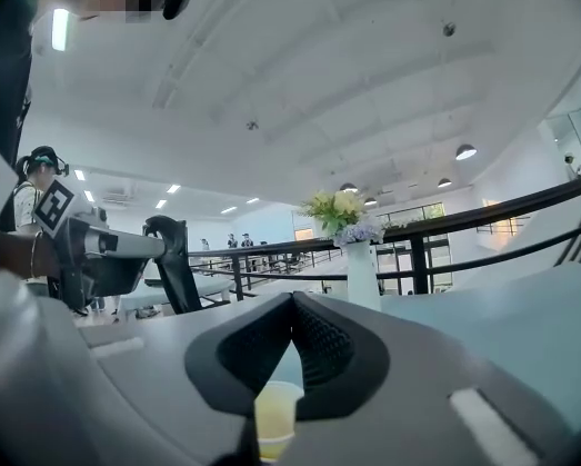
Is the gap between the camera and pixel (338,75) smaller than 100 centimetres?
no

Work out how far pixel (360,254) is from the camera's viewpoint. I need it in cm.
46.0 centimetres

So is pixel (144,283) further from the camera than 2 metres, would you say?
no

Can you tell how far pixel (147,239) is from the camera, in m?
0.182 metres

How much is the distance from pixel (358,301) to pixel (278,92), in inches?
131.3 inches

